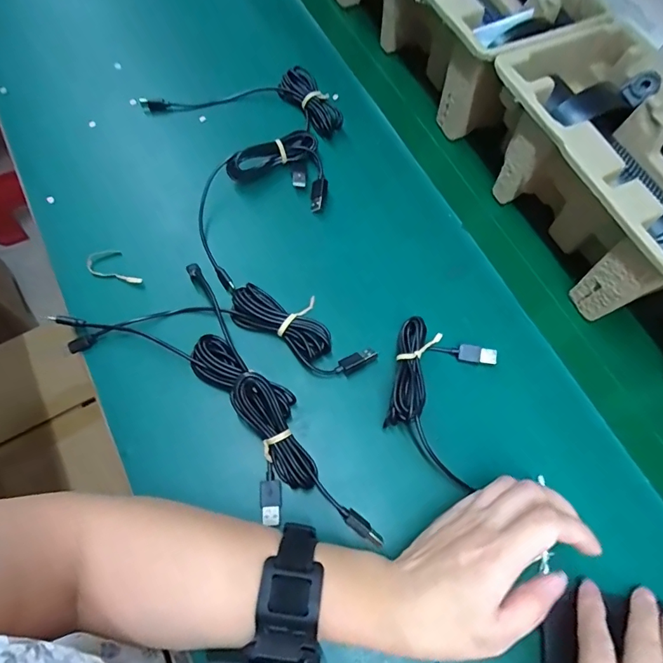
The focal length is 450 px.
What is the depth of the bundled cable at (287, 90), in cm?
46.6
